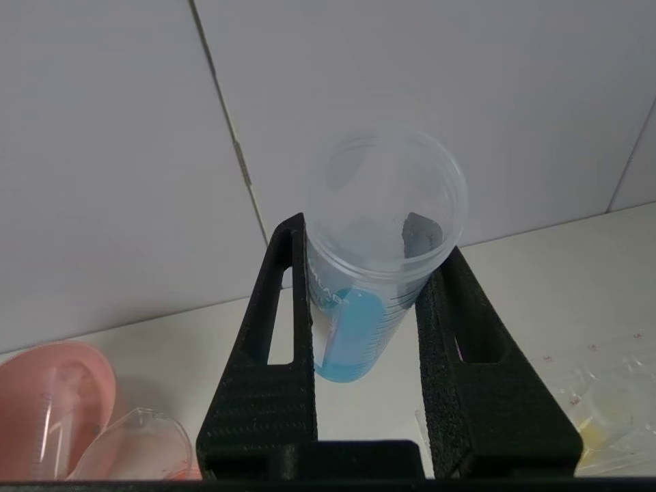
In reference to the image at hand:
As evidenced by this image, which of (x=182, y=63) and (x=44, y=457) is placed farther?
(x=44, y=457)

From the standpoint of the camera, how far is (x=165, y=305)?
1.621 ft

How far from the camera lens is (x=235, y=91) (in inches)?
13.27

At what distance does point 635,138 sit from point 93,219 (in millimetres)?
538

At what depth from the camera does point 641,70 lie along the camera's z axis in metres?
0.40

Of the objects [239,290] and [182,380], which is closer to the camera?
[182,380]

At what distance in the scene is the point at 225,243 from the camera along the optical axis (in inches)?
17.55

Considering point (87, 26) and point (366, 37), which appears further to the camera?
point (366, 37)

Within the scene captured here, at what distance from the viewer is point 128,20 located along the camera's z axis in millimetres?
289

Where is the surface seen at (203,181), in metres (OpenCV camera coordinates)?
(-0.110, -0.057, 0.389)

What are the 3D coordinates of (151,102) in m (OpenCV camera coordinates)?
(-0.134, -0.109, 0.331)

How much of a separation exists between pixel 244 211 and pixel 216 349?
0.513 ft

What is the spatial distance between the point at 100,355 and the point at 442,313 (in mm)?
380

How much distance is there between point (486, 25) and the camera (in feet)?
1.11

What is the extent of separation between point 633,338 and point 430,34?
0.34 metres

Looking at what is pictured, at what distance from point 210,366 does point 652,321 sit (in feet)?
1.45

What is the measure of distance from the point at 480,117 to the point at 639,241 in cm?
26.1

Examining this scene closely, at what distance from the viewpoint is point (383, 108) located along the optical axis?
1.222 ft

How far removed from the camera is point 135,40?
29.8cm

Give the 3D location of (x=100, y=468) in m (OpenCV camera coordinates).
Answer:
(-0.161, 0.157, 0.309)

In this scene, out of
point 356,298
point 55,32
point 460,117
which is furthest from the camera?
point 460,117

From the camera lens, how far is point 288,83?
1.118ft

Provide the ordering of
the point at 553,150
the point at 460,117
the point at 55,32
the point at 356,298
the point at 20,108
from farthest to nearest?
the point at 553,150, the point at 460,117, the point at 20,108, the point at 55,32, the point at 356,298
